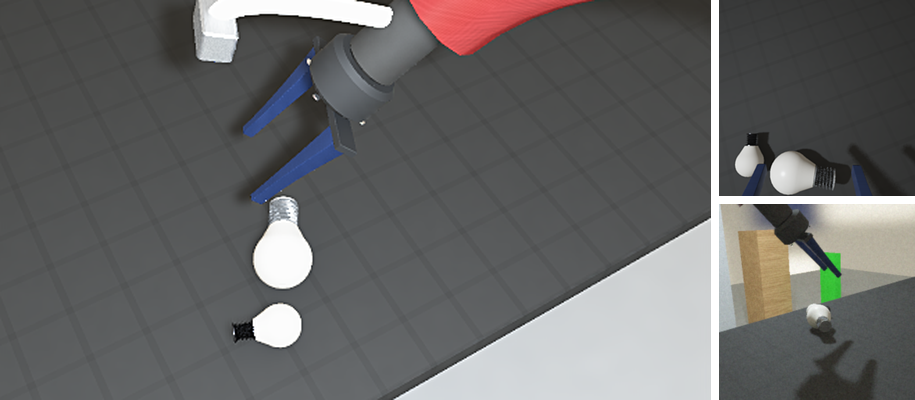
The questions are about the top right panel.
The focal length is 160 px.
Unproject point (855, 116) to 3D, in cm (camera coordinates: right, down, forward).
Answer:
(5.9, 2.8, 24.4)

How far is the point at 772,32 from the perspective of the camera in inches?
11.43

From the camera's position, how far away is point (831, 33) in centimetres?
28.6

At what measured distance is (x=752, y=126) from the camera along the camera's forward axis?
9.62 inches

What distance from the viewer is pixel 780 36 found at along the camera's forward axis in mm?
287

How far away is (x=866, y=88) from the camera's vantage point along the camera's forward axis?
0.256 metres

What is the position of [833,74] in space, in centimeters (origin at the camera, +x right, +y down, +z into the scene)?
(2.8, -4.0, 26.4)

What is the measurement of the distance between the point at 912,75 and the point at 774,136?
0.243 m

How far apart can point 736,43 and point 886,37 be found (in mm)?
270

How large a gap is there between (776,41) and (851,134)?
208 mm

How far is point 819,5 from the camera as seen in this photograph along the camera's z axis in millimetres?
303

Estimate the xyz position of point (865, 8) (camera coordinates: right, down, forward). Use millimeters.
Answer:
(91, -169, 298)

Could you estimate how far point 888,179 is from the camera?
8.63 inches

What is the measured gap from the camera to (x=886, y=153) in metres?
0.228

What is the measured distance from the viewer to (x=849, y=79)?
10.26 inches
